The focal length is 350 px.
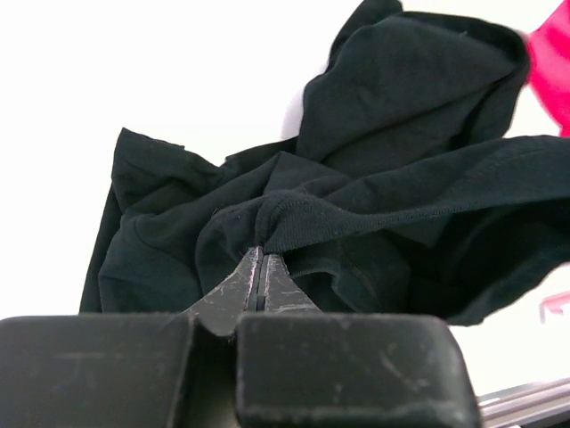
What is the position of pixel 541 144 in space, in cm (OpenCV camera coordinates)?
(12.0, -3.3, 15.7)

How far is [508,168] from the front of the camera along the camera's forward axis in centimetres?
15.3

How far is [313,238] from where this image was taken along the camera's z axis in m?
0.138

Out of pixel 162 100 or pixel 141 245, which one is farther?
pixel 162 100

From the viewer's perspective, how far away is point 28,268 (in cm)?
22.8

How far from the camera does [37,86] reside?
0.218m

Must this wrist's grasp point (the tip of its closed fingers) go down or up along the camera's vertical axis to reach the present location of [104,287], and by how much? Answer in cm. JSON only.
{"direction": "down", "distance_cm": 2.8}

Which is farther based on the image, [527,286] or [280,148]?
[280,148]

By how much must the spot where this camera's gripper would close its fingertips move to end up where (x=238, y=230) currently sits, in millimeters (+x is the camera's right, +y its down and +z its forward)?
(-12, -11, 1)

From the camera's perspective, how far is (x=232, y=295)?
0.093m

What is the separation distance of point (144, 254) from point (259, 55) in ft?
0.549

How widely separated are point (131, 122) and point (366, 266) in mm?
182

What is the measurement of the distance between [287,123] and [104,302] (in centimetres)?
18.3

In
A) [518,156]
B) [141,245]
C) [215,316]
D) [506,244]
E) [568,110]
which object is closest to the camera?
[215,316]

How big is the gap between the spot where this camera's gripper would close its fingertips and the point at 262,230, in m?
0.013

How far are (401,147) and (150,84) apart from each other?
18.6cm

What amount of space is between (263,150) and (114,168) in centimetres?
10.4

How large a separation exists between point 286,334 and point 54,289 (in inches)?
10.03

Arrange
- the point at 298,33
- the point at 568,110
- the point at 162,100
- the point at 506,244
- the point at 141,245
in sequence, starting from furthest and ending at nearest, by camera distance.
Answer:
the point at 568,110
the point at 298,33
the point at 162,100
the point at 141,245
the point at 506,244

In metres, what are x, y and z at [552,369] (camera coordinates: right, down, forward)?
(0.334, 0.185, 0.421)

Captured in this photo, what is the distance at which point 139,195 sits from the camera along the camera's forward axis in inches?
8.99

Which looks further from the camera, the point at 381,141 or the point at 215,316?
the point at 381,141

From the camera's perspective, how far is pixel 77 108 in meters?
0.227

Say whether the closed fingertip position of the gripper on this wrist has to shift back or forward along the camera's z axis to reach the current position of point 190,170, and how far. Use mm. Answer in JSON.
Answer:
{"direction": "forward", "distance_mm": 80}

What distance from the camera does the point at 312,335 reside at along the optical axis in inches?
1.29

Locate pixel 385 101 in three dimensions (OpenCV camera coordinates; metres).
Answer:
(0.072, -0.078, 0.234)

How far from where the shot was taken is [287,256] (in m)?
0.156
